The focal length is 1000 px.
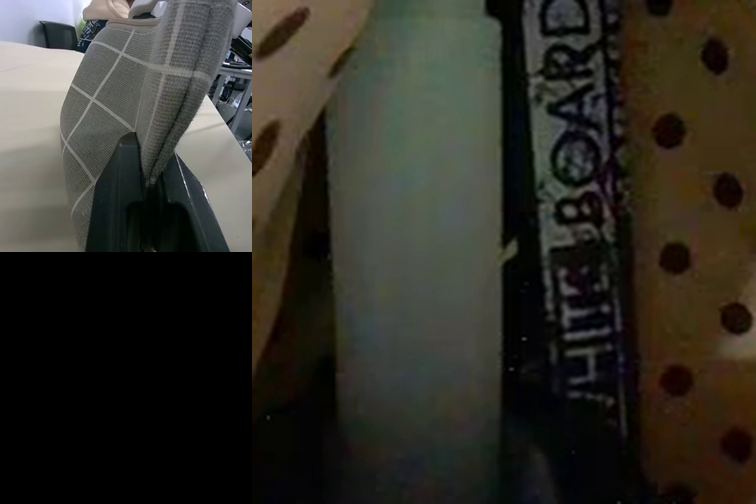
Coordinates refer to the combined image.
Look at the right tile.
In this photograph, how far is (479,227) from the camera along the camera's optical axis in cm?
8.4

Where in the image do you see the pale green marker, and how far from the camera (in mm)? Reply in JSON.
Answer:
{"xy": [424, 381], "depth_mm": 84}

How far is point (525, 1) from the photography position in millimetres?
104

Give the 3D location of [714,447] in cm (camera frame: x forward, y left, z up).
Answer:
(10.4, -2.1, -2.0)

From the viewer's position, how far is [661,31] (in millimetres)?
106

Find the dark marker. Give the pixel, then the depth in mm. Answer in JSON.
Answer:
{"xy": [573, 180], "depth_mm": 106}

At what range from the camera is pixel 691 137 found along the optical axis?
4.22 inches

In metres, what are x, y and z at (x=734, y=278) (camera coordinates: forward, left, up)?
(0.105, -0.023, -0.003)

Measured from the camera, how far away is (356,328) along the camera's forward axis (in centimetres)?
8.3

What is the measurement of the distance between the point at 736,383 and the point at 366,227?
4.4 centimetres

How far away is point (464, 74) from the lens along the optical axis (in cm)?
8.2

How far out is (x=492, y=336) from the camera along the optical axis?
0.087 metres

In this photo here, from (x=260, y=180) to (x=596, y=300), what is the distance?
4.6 cm

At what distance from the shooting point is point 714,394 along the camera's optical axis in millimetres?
105

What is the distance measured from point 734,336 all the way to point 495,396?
30mm
